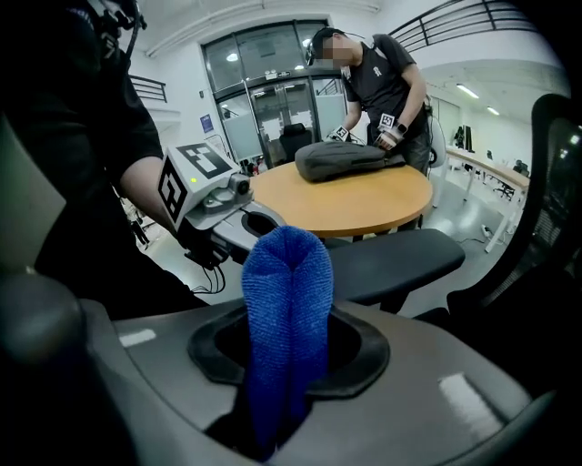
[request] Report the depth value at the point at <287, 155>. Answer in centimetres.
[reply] roughly 201.7 centimetres
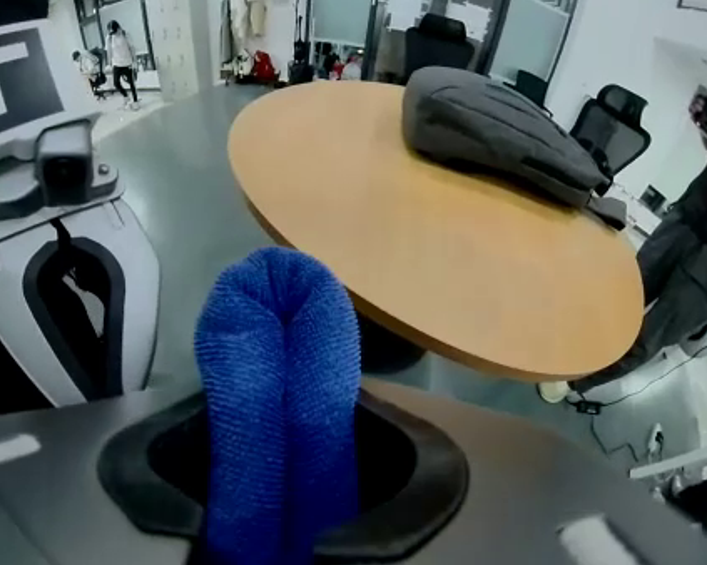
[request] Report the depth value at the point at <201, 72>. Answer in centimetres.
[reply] roughly 248.3 centimetres
